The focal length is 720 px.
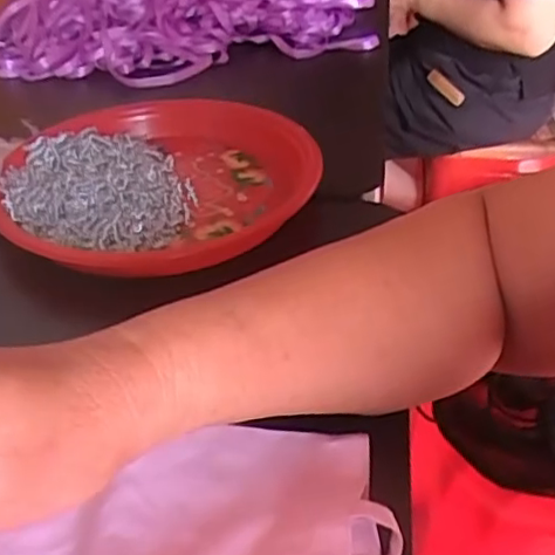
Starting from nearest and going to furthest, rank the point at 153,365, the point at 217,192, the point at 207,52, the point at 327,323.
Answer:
the point at 153,365
the point at 327,323
the point at 217,192
the point at 207,52

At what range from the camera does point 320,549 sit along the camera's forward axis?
26.9 centimetres

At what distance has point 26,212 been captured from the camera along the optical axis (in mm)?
487

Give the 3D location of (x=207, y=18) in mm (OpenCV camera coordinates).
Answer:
(-78, -291, 800)

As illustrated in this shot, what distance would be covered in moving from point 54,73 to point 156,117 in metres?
0.205

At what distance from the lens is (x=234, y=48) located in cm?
80.9

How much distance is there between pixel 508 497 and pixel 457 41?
768 millimetres

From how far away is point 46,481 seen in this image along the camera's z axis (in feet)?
0.670

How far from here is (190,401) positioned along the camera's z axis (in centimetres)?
25.6

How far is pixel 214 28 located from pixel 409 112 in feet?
1.831

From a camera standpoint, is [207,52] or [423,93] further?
[423,93]

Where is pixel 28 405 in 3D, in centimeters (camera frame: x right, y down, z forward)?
(-7.0, 3.6, 20.0)

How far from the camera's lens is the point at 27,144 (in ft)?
1.831

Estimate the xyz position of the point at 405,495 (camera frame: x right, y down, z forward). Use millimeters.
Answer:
(55, 94, 309)

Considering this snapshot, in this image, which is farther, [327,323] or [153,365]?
[327,323]

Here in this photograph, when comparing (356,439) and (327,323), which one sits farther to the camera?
(356,439)

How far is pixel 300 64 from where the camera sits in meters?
0.801

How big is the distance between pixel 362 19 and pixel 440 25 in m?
0.340

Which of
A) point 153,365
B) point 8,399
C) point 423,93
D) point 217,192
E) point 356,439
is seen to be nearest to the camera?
point 8,399

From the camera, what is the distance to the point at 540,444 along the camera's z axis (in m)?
0.678

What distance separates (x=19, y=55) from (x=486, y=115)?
2.490 ft

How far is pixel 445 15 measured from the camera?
3.843 feet

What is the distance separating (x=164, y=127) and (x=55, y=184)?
12.9cm
